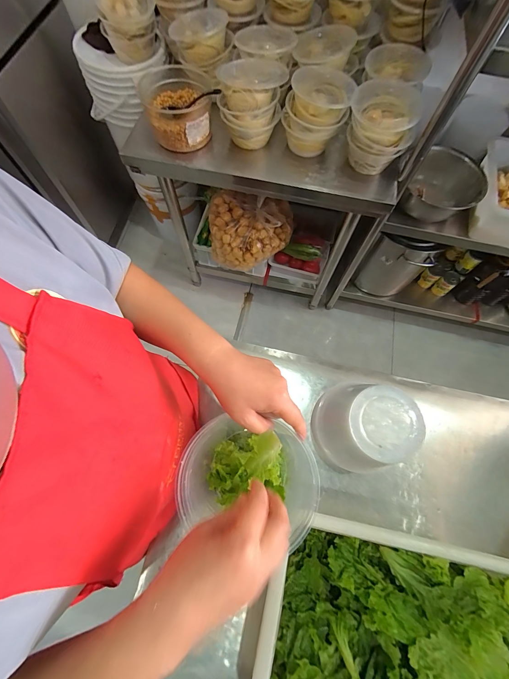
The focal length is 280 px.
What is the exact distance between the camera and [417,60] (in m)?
0.80

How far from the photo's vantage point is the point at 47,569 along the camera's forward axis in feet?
0.71

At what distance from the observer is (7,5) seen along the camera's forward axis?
1.03m

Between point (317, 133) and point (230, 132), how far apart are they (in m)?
0.25

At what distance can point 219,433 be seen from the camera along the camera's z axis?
1.560 feet

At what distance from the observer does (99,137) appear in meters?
1.29

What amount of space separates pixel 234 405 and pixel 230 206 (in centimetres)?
103.8

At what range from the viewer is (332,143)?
2.894 ft

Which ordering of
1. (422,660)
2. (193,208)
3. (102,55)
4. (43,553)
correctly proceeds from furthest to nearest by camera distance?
(193,208), (102,55), (422,660), (43,553)

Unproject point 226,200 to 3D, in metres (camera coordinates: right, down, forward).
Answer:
(-0.116, -0.567, 1.158)

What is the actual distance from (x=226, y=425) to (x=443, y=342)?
156.1cm

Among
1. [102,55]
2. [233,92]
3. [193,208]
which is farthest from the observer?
[193,208]

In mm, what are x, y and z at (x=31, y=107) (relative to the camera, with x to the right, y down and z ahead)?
(-979, -1017, 1246)

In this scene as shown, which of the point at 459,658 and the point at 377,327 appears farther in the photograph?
the point at 377,327

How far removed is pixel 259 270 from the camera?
143.4cm

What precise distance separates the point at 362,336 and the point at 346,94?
1.05 meters

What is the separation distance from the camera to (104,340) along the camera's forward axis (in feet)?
0.92

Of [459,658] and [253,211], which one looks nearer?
[459,658]

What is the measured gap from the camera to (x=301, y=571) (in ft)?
1.41

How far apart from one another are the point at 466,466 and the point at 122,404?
0.66 m

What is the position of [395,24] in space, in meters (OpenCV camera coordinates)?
(0.416, -0.932, 0.849)

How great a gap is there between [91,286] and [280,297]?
1376 mm

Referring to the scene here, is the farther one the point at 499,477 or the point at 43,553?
the point at 499,477
